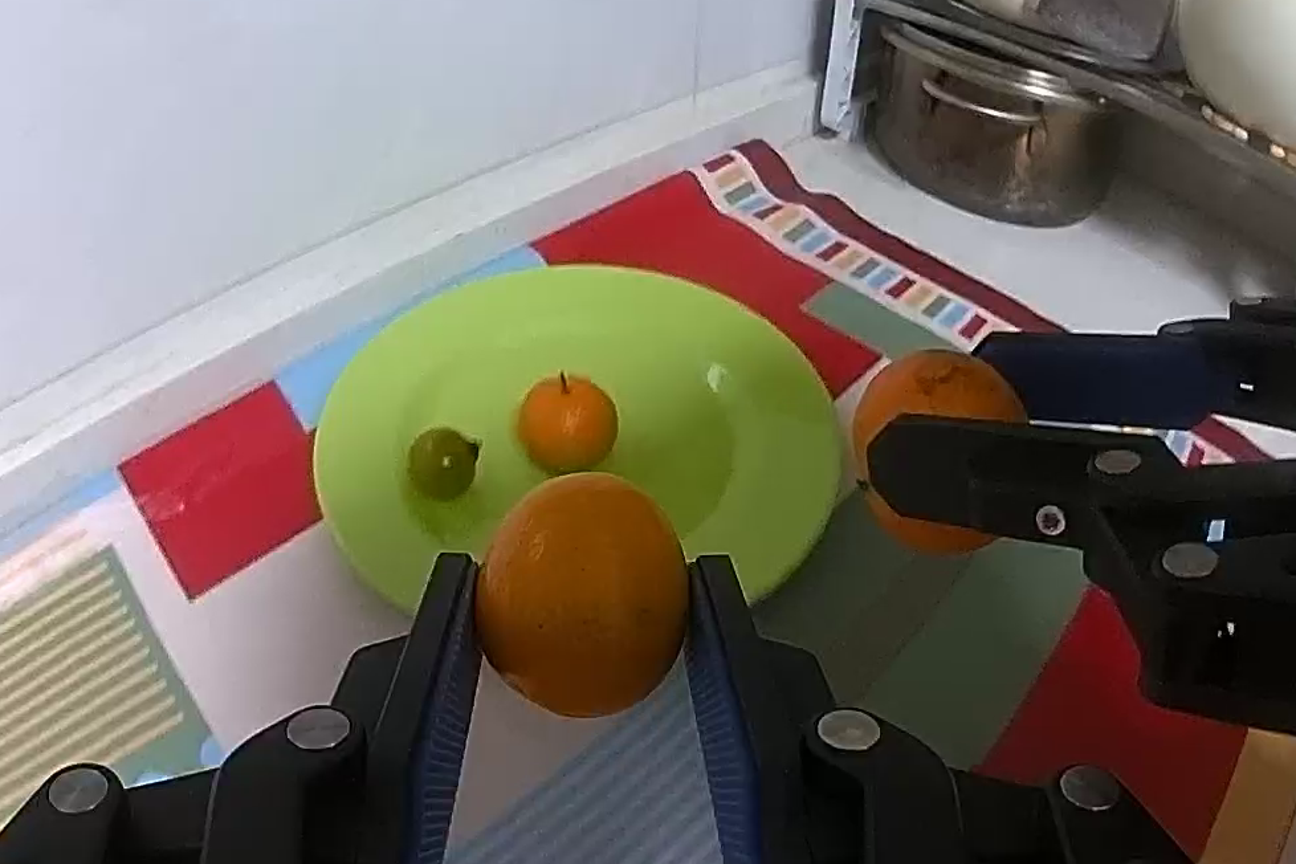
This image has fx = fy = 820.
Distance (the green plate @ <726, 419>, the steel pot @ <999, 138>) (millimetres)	283
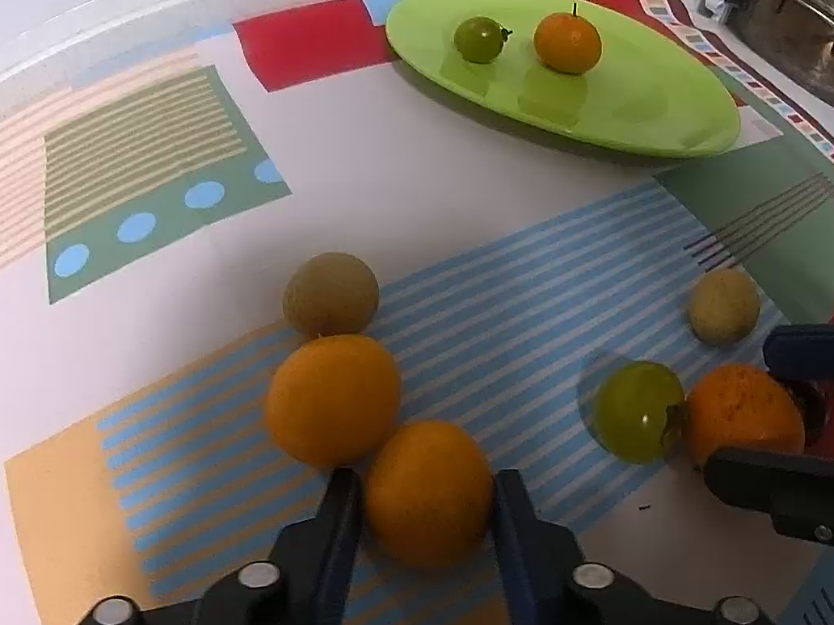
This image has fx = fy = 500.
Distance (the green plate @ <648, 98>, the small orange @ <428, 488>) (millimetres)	264
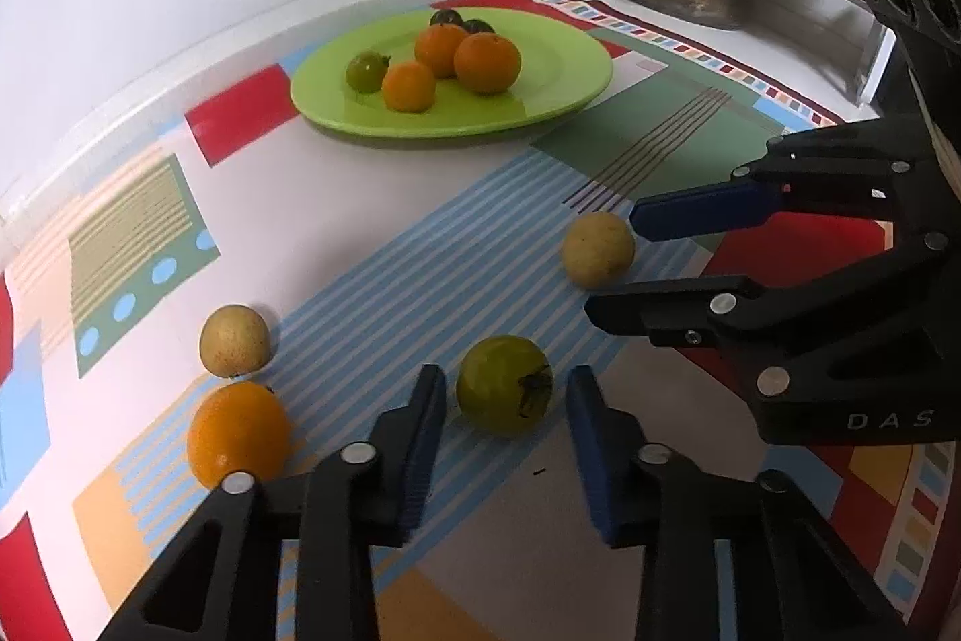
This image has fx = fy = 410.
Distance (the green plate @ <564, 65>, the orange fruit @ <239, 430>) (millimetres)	268
